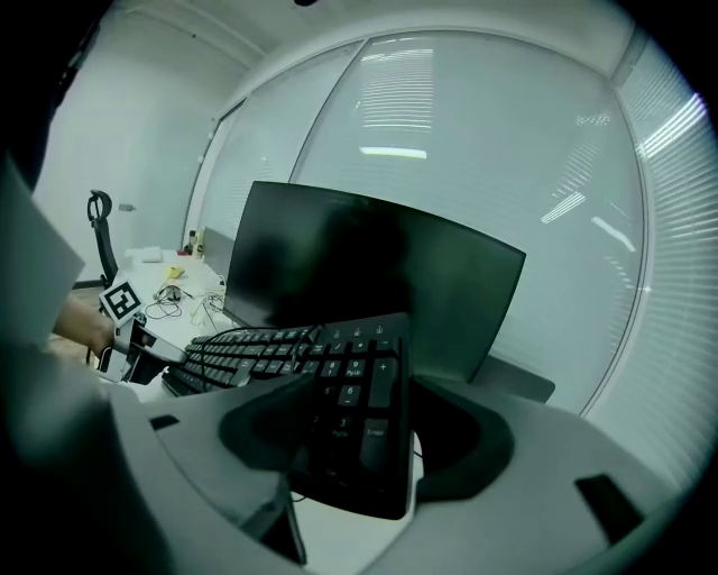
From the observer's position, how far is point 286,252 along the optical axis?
1.079 feet

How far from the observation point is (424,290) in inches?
10.67

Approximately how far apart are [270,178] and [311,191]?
1.909ft

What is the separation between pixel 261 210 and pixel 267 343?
1.140 ft

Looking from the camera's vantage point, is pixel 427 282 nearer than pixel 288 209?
Yes

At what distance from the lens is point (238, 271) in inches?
14.59

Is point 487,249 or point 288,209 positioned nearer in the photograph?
point 487,249

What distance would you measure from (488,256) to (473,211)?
17.5 centimetres

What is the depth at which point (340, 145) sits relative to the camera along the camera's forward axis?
1.611 ft

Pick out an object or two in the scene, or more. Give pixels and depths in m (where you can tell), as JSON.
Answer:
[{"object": "keyboard", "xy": [349, 383], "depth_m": 0.094}, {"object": "office chair", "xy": [102, 226]}]

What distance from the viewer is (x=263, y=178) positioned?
68.9 cm

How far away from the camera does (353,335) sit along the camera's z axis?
11.5cm

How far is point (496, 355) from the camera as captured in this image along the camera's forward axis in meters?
0.31

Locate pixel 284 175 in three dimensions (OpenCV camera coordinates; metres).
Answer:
(-0.330, -0.494, 0.617)

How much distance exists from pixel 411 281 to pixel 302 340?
0.21m

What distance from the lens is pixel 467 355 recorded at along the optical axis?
25.9 cm

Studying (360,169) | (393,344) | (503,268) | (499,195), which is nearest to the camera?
(393,344)

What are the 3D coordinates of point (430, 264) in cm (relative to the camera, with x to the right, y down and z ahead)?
(11.4, -4.2, 26.6)
